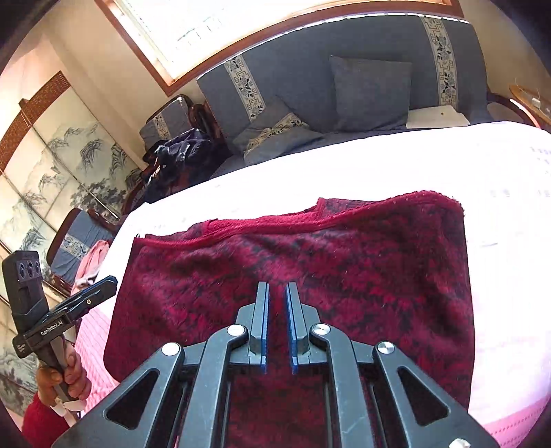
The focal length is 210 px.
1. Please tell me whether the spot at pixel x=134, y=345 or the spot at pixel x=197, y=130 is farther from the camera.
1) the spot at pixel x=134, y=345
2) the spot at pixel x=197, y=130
2
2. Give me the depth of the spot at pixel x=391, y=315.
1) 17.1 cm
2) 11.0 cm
2
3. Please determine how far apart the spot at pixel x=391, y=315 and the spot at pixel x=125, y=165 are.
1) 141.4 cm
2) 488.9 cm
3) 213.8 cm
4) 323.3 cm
3
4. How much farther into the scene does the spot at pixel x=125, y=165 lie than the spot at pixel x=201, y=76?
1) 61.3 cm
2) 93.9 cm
1
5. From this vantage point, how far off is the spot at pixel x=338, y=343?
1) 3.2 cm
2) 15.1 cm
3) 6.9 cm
3
